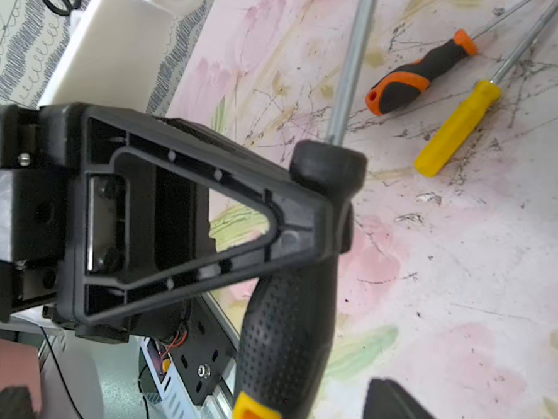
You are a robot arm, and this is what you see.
Which one is deeper in the image, the surface at (250, 58) or the long screwdriver at (289, 319)?
Answer:
surface at (250, 58)
Which one is deeper in the image, the surface at (353, 276) or the surface at (487, 403)?
Answer:
surface at (353, 276)
Which one is deeper in the image, the surface at (307, 0) or the surface at (524, 380)?
Answer:
surface at (307, 0)
Which one is deeper in the image, the surface at (323, 252) or the surface at (445, 145)?
Answer:
surface at (445, 145)
